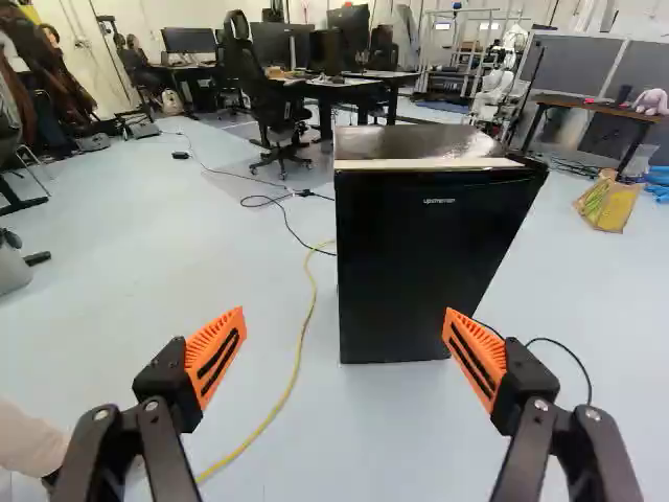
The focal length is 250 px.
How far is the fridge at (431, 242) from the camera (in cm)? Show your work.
True span ≈ 45.2 cm
Edge pixels: (336, 245), (512, 240)
Span in the image = √((512 - 336)² + (245 - 240)²) = 176 px
Depth = focal length · true span / span in the image = 250 · 45.2 / 176 = 64.2 cm
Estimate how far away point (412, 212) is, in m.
0.578
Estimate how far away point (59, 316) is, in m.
1.205
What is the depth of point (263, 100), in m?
1.984
